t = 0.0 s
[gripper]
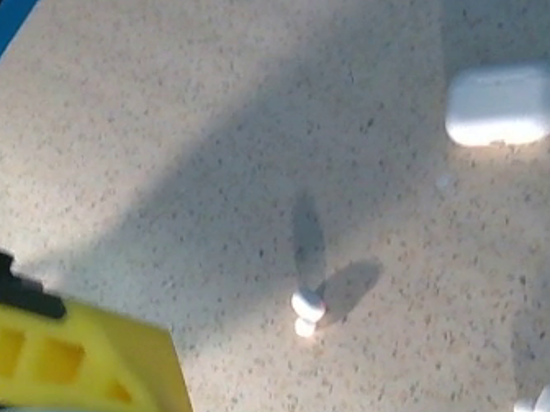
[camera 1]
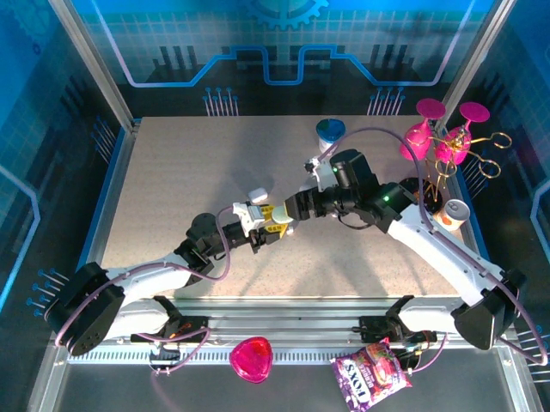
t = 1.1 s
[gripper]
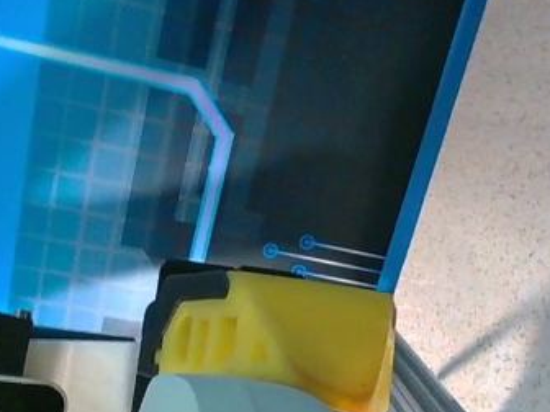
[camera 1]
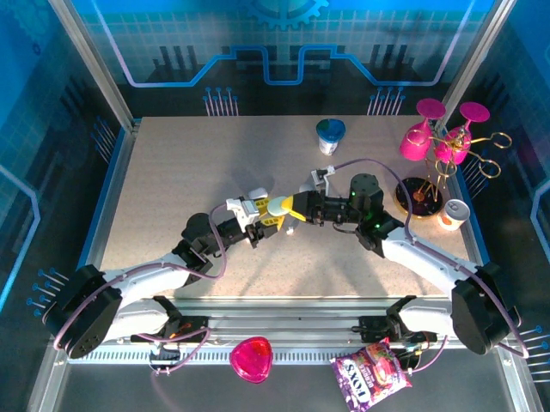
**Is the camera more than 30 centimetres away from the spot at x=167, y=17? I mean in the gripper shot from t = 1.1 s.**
Yes

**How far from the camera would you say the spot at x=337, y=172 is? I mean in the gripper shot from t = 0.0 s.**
Looks like 40.3 centimetres.

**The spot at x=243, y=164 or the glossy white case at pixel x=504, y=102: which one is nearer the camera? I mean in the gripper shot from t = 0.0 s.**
It looks like the glossy white case at pixel x=504, y=102 is nearer.

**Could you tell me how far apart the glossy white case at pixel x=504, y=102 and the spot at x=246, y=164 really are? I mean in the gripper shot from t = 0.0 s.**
Around 16.9 centimetres.

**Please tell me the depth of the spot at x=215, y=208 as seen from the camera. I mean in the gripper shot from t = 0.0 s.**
Roughly 43.6 centimetres from the viewpoint.

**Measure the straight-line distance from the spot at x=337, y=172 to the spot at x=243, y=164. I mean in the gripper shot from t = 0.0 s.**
~7.1 centimetres

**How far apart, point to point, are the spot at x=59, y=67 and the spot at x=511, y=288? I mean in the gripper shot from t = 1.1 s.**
Roughly 47.8 centimetres.

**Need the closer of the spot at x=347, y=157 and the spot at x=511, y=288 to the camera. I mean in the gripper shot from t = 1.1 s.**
The spot at x=511, y=288.

